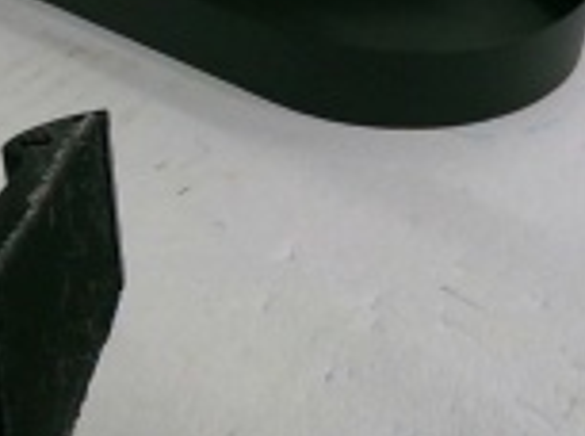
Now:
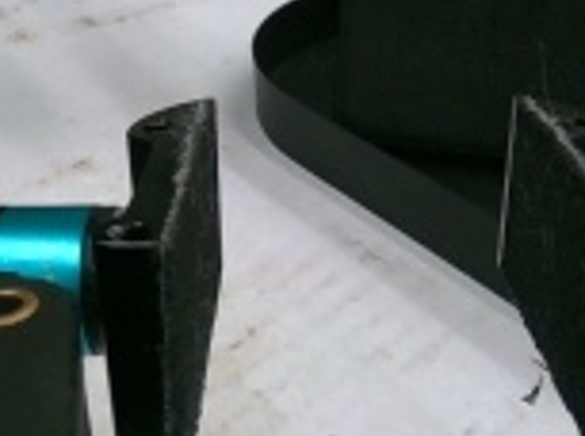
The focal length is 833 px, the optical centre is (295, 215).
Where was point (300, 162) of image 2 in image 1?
out of view
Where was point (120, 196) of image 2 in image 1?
out of view
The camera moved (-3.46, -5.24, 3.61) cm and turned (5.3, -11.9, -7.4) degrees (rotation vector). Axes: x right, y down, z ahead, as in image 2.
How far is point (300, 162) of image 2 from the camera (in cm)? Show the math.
In image 1: out of view, so can't triangulate
Depth by eye ~ 33.6 cm
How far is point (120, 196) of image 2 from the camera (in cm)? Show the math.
In image 1: out of view, so can't triangulate
Depth by eye ~ 32.2 cm
